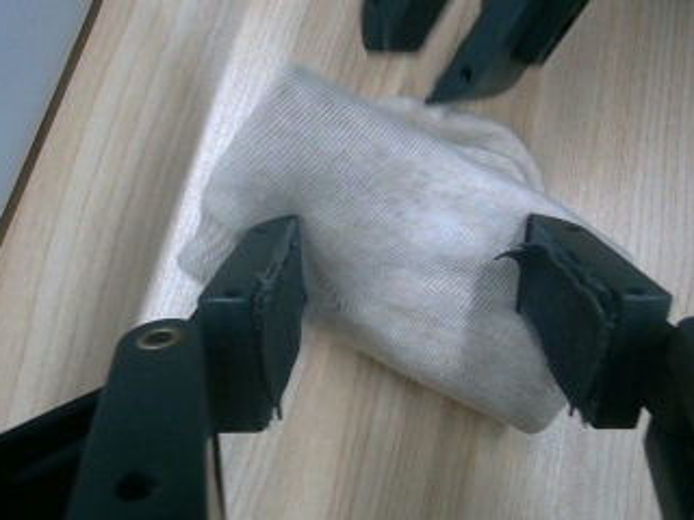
What distance is there between pixel (484,191) and pixel (352,443)? Use centimetres. Digits only. 7.0
Which is closer to the camera if you compare pixel (352,443) and pixel (692,464)? pixel (692,464)
Can you tell me whether pixel (283,213) or pixel (124,196) is closer to the camera? pixel (283,213)
Report the depth value at pixel (335,254). Use centimetres. Digits only. 9.7
Less than 20 centimeters between the lens and pixel (484,191)? Yep.
i need the depth for pixel (599,486)
Use centimetres. Digits only. 11.1
